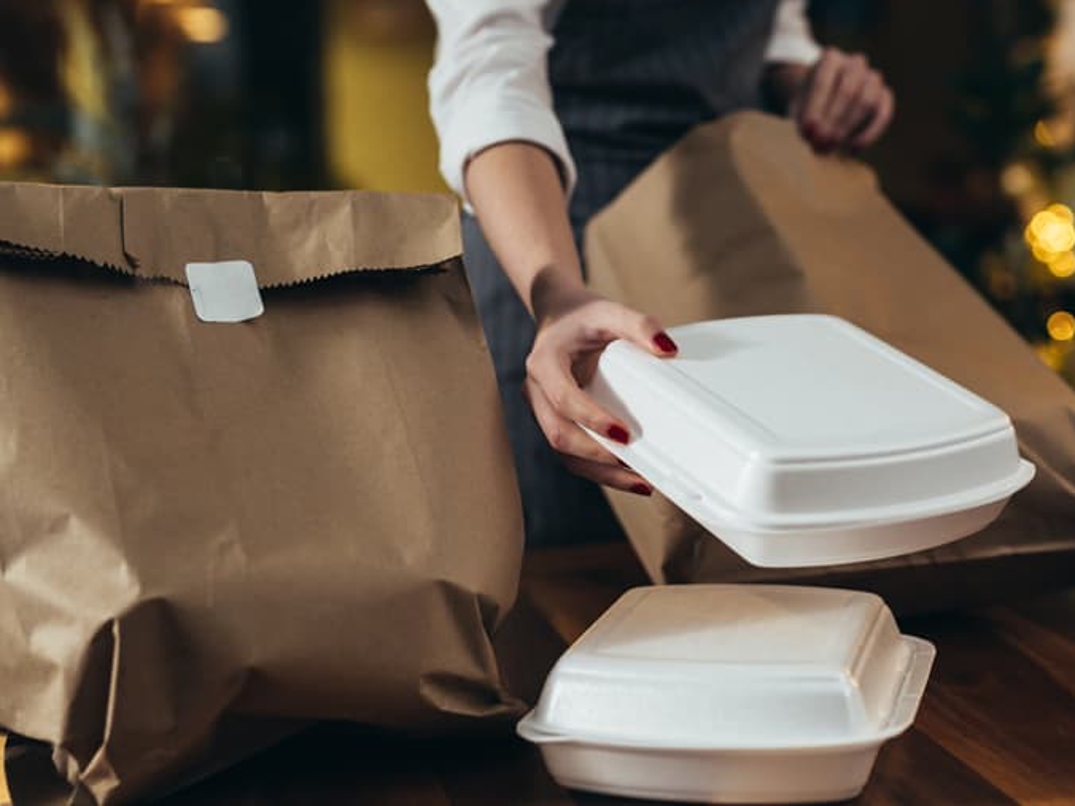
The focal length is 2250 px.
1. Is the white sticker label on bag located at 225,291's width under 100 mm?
Yep.
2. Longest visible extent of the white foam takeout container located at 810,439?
231 mm.
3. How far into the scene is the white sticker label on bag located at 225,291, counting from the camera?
1175 mm.
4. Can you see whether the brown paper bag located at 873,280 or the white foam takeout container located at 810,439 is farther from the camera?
The brown paper bag.
